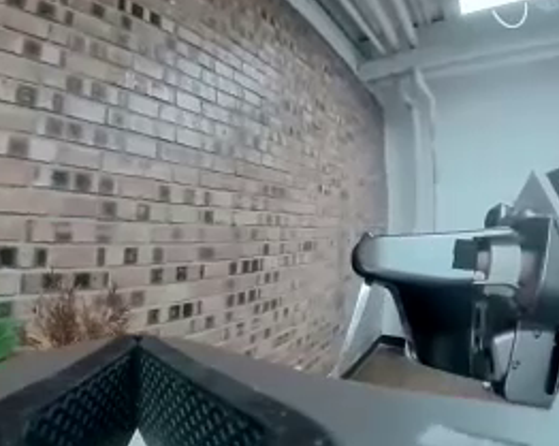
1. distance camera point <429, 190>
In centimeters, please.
I'd estimate 316.6 centimeters.
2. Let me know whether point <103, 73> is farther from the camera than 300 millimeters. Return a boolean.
True
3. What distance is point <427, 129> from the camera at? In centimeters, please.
The camera is 316.1 centimeters from point <427, 129>.
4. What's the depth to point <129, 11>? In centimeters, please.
Roughly 73.4 centimeters from the viewpoint.
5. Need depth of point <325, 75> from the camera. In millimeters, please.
The camera is 2033 millimeters from point <325, 75>.
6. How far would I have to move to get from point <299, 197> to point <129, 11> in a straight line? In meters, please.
1.133 meters or so.
